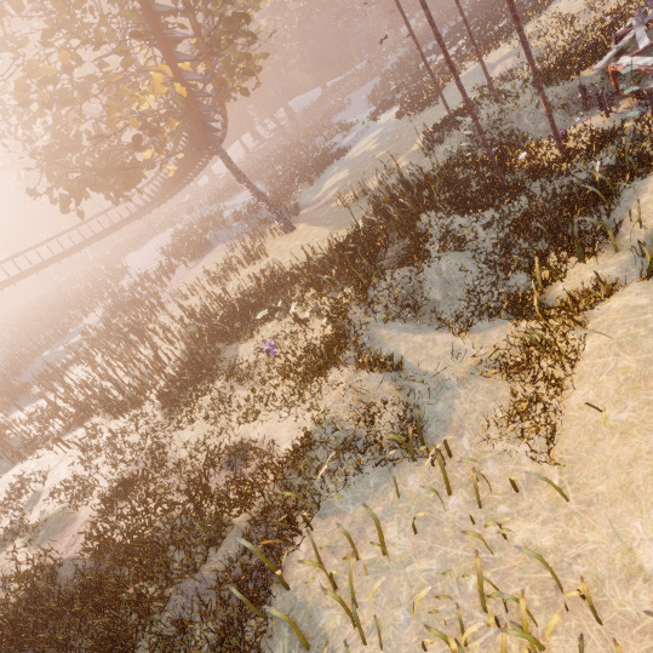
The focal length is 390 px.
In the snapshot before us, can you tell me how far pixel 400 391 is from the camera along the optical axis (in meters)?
9.53

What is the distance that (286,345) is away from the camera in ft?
47.2

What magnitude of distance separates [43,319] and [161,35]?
31443 millimetres

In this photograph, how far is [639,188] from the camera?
34.3 feet

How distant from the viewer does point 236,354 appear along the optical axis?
600 inches

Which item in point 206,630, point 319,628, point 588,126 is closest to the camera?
point 319,628

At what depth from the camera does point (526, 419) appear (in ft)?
25.3

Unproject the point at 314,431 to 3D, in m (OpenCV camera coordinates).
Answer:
(-0.29, 2.60, 9.41)

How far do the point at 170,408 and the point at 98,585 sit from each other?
19.6 ft

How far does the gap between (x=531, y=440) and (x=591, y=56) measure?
17.8m

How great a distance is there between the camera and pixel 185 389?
14.2m

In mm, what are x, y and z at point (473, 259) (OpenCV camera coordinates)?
(4749, -2129, 12596)

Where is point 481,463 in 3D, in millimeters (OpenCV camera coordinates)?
(3101, 2748, 7635)

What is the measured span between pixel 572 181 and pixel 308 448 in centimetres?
1174

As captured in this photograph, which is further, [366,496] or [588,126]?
[588,126]

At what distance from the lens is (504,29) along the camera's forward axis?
27.9 m

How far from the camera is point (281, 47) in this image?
81.6 meters

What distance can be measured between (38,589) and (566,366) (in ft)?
45.0

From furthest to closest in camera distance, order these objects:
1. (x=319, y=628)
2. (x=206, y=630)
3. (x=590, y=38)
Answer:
(x=590, y=38)
(x=206, y=630)
(x=319, y=628)

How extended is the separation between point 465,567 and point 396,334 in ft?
20.9

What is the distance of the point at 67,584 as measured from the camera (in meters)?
9.22

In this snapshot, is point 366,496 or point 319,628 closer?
point 319,628

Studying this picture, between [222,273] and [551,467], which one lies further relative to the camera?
[222,273]
